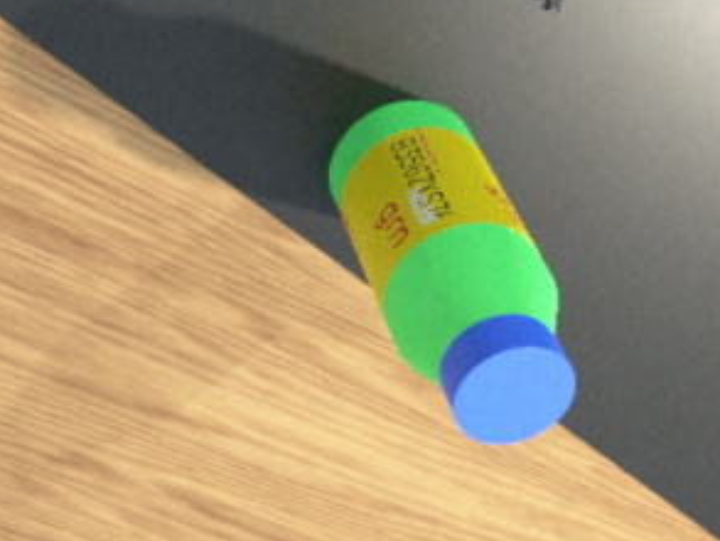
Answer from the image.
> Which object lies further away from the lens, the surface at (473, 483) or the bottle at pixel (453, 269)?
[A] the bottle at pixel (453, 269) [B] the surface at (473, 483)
[B] the surface at (473, 483)
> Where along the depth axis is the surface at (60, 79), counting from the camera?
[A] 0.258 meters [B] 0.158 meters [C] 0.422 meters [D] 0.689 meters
[C] 0.422 meters
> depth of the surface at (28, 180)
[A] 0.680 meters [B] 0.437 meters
[B] 0.437 meters
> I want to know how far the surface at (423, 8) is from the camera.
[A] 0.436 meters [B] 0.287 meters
[A] 0.436 meters
